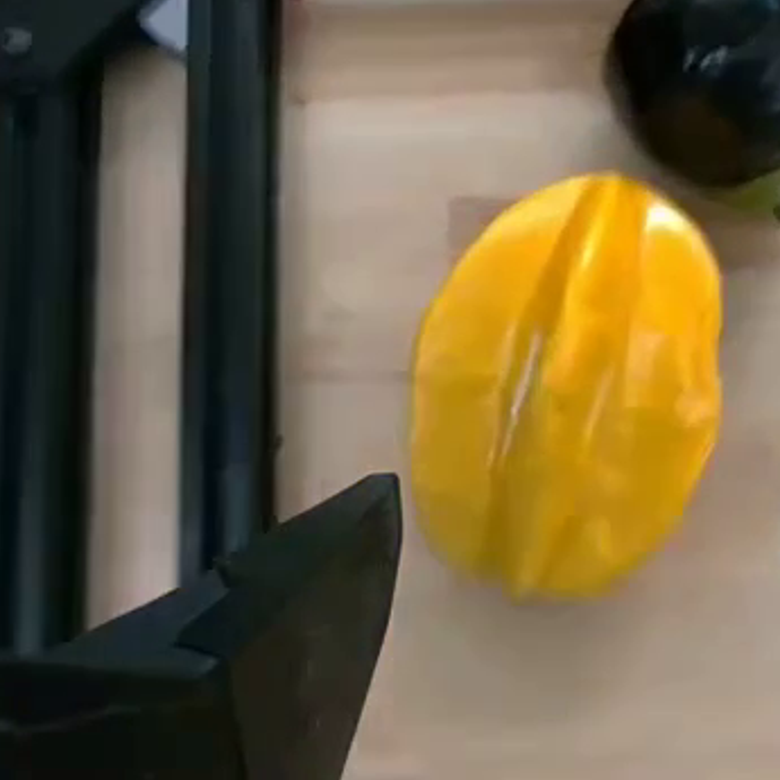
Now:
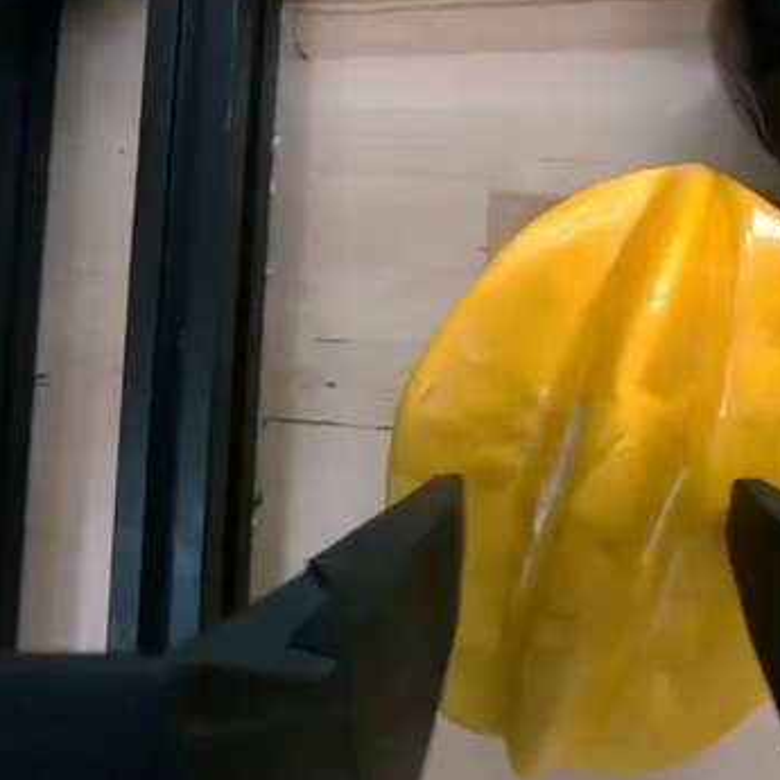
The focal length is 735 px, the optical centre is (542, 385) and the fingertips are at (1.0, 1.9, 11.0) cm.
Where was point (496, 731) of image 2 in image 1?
[491, 571]
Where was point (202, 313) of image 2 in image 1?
[237, 297]
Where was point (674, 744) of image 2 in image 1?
[616, 567]
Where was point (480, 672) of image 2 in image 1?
[473, 529]
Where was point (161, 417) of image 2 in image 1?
[212, 381]
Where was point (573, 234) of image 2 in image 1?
[524, 226]
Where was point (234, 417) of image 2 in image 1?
[264, 377]
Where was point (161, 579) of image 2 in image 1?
[217, 504]
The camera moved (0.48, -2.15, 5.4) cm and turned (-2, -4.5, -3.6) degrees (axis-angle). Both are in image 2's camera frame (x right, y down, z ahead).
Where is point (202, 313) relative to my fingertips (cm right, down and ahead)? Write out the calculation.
Match in image 1: (237, 297)
Lens distortion: small
With the camera's turn undone = (237, 297) rotated by (2, 4.5, 3.6) degrees = (308, 257)
Disparity in x = 308 - 202 = 106 px
Pixels from centre = 308 - 542 = -234 px
Depth = (focal length * move right - pixels from centre * move ahead) / disparity = (735 * 0.48 - (-234) * 5.4) / 106 = (352.8 - (-1263.6)) / 106 = 1616.4 / 106 = 15.2 cm
Right of the camera = (x - centre x) * depth / focal length = (202 - 542) * 15.2 / 735 = -7.0 cm
Down from the camera = (y - centre y) * depth / focal length = (313 - 385) * 15.2 / 735 = -1.5 cm
Offset = (right, down, depth) - fingertips = (-7.0, -1.5, 15.2) - (1.0, 1.9, 11.0) = (-8.0, -3.4, 4.2) cm
Between the fingers? no
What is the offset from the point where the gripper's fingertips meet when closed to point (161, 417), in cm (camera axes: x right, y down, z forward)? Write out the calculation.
Match in image 1: (212, 381)
Lens distortion: small
With the camera's turn undone = (212, 381) rotated by (2, 4.5, 3.6) degrees = (280, 338)
Disparity in x = 280 - 161 = 119 px
Pixels from centre = 280 - 542 = -262 px
Depth = (focal length * move right - pixels from centre * move ahead) / disparity = (735 * 0.48 - (-262) * 5.4) / 119 = (352.8 - (-1414.8)) / 119 = 1767.6 / 119 = 14.9 cm
Right of the camera = (x - centre x) * depth / focal length = (161 - 542) * 14.9 / 735 = -7.7 cm
Down from the camera = (y - centre y) * depth / focal length = (417 - 385) * 14.9 / 735 = 0.6 cm
Offset = (right, down, depth) - fingertips = (-7.7, 0.6, 14.9) - (1.0, 1.9, 11.0) = (-8.7, -1.3, 3.9) cm
Between the fingers? no
